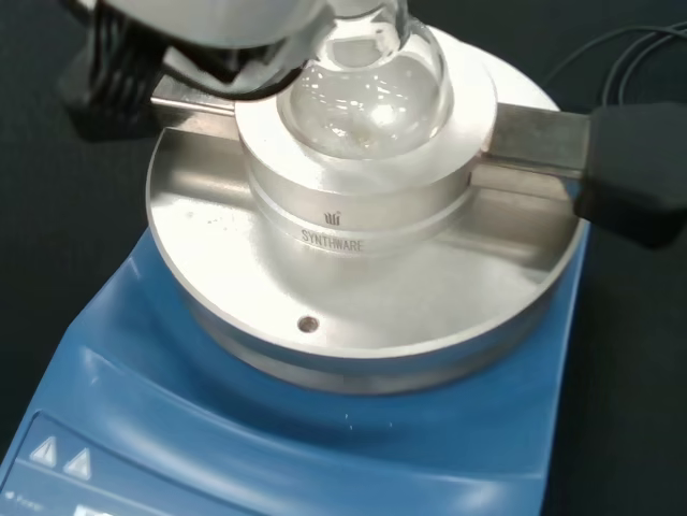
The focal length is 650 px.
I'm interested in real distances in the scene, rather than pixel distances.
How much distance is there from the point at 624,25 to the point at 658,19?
0.078 feet

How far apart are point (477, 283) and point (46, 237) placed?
211 mm

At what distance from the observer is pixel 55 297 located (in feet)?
0.953

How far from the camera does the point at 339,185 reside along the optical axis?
0.190 m

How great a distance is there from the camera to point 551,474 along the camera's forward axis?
24.8 cm

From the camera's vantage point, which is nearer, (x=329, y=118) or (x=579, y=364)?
(x=329, y=118)

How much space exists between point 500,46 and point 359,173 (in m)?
0.242

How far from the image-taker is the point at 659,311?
28.8 centimetres

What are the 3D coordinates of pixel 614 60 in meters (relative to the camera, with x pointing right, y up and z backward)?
(0.156, 0.116, -0.386)

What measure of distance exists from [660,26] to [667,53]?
27 mm

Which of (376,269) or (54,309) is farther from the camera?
(54,309)

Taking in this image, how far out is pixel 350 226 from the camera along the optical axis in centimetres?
19.7

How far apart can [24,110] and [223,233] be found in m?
0.208

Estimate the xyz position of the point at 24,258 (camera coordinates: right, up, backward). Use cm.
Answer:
(-14.7, 0.0, -30.2)

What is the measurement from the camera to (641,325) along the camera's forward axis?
284 millimetres

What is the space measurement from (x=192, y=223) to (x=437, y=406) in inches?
3.94

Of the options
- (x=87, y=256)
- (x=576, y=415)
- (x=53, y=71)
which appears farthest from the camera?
(x=53, y=71)

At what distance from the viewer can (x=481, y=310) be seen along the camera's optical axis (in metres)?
0.196

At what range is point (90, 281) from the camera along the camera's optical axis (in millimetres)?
296

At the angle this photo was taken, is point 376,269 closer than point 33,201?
Yes

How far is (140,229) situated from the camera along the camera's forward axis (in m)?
0.312

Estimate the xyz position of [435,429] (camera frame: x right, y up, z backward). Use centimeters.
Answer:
(2.8, -5.4, -20.8)

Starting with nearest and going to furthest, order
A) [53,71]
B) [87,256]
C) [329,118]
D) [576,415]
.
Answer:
[329,118], [576,415], [87,256], [53,71]
